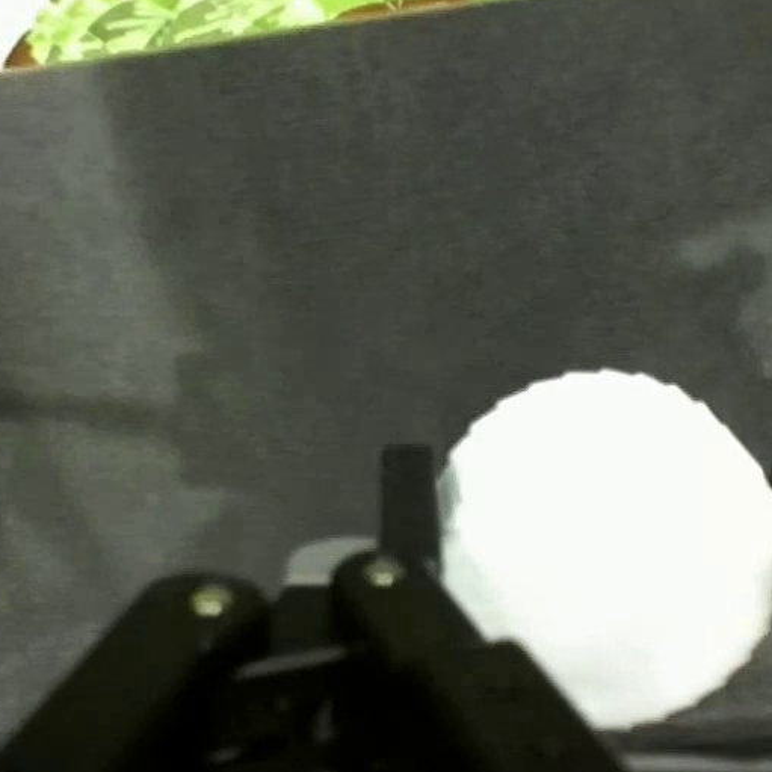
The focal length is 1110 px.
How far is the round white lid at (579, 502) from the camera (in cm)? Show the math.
Physical size: about 5.1 cm
Edges: (494, 405), (732, 677)
Apparent size = sqrt((732 - 494)^2 + (677 - 405)^2) = 361 px
Depth = focal length * physical size / apparent size = 1110 * 5.1 / 361 = 15.7 cm
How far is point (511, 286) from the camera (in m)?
0.21
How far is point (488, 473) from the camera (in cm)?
16.1
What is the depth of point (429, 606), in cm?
11.8
